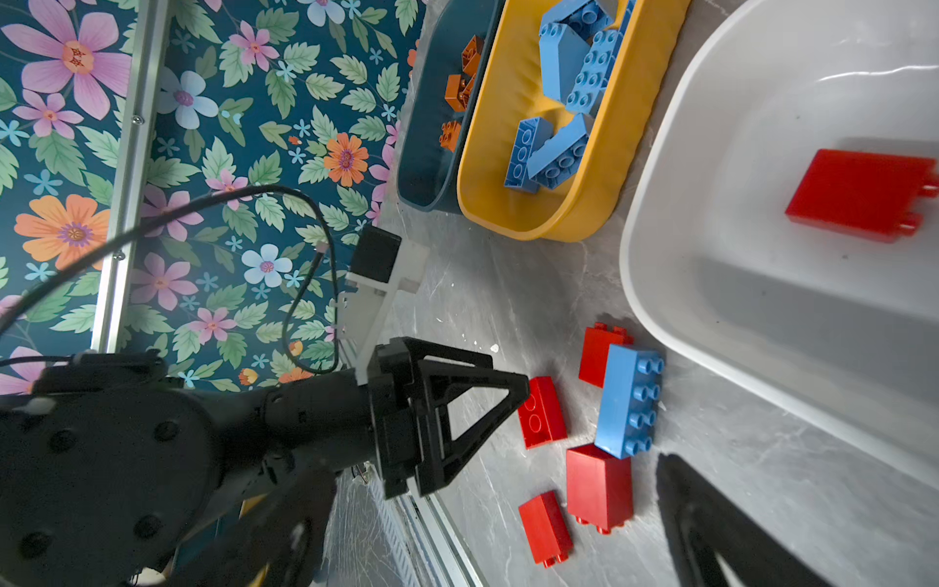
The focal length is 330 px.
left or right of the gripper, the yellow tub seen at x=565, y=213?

Right

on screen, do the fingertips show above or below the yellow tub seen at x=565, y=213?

Below

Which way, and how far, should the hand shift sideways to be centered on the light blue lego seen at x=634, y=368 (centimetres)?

9.2cm right

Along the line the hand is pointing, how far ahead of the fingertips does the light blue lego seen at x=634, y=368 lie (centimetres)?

10.1cm

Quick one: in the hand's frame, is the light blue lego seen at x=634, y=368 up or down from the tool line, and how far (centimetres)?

4.7cm down

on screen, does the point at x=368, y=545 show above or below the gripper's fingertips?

Below

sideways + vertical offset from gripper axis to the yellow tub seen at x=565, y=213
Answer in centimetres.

5.3cm right, then 3.0cm up

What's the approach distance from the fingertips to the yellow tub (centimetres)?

15.6cm

